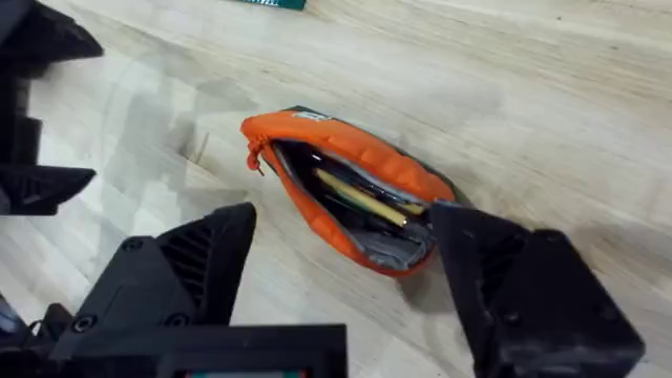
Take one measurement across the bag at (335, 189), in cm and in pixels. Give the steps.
True size ≈ 9.6 cm
Edge pixels: (313, 229), (369, 133)
Apparent size = √((369 - 313)² + (229 - 133)²) = 111 px
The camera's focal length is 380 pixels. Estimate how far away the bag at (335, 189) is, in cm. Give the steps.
Distance from the camera = focal length × true size / apparent size = 380 × 9.6 / 111 = 32.9 cm
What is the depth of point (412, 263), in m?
0.317
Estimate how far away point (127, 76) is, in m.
0.598
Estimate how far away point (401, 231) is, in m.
0.333
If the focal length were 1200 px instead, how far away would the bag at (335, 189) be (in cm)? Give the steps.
Distance from the camera = focal length × true size / apparent size = 1200 × 9.6 / 111 = 103.8 cm
